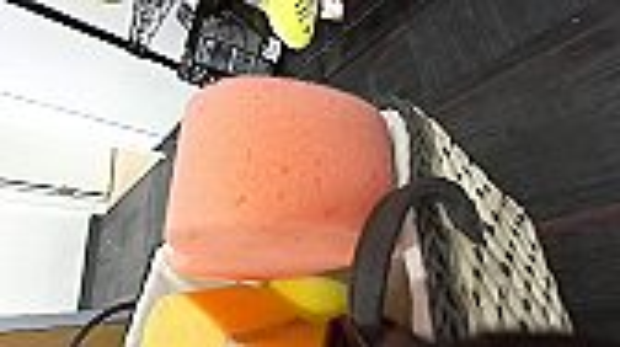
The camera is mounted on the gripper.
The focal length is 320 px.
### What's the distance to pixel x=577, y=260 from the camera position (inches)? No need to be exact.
22 inches from the camera.

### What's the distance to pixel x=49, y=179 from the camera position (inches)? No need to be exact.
97 inches from the camera.

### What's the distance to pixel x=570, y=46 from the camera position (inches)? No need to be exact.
24 inches from the camera.

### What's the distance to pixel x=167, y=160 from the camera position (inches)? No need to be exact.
80 inches from the camera.

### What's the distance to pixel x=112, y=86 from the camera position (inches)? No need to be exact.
58 inches from the camera.

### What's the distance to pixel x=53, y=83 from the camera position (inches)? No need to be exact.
55 inches from the camera.

